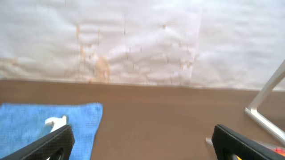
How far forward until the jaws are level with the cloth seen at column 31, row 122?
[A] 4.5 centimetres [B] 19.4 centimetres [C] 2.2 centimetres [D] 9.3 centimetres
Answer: [B] 19.4 centimetres
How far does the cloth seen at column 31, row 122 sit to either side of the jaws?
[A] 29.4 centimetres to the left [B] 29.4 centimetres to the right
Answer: [A] 29.4 centimetres to the left
